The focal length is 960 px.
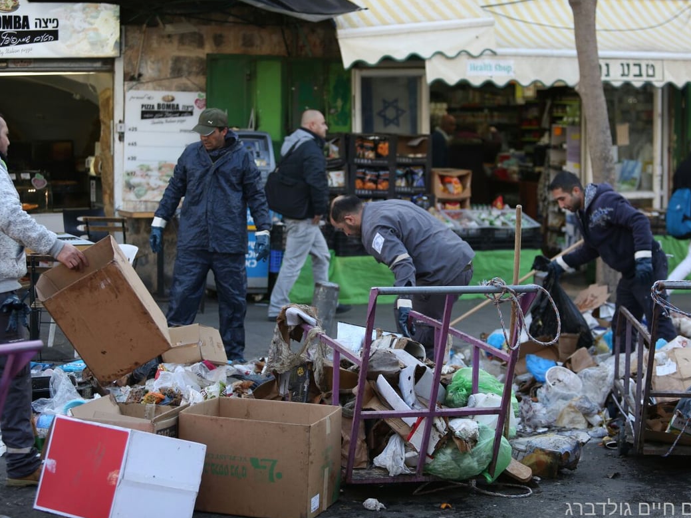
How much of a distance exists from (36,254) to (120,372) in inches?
68.7

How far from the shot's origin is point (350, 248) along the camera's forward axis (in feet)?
33.3

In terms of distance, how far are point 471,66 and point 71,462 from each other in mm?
6883

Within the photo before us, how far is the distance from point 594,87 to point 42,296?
603cm

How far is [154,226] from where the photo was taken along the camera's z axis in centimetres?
751

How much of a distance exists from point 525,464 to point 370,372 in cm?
112

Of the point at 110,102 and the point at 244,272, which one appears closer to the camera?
the point at 244,272

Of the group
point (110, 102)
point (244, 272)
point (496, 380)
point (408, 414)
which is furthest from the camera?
point (110, 102)

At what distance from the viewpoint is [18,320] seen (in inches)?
190

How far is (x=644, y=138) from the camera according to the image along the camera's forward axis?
12177 mm

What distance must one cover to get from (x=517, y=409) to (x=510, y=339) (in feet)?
2.79

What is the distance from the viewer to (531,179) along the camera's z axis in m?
13.3

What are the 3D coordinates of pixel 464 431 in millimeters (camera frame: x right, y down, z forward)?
(585, 850, 4719)

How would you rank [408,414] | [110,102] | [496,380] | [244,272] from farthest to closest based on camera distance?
[110,102], [244,272], [496,380], [408,414]

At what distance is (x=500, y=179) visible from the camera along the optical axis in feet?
45.4

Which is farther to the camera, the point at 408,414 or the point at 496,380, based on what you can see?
the point at 496,380

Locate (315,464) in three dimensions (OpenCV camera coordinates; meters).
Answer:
(-0.14, 0.95, 4.46)

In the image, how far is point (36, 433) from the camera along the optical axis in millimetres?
5281

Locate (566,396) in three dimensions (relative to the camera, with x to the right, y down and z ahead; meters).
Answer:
(1.52, 0.95, 6.61)

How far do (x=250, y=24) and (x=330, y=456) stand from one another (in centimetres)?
690

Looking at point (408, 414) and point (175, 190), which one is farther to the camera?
point (175, 190)

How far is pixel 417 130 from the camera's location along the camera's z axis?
11.0 meters

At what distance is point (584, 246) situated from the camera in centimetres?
746
